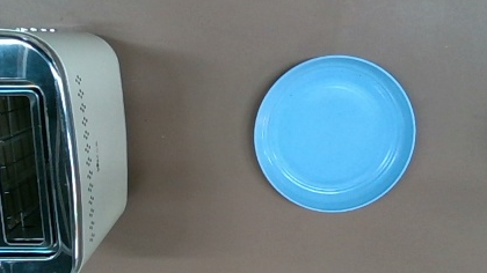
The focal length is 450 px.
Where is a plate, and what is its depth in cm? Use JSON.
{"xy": [334, 128], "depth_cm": 56.7}
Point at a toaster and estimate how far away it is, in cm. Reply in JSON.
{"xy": [41, 88], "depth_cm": 38.4}
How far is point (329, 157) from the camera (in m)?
0.574
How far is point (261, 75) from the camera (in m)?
0.560
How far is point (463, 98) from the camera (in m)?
0.564
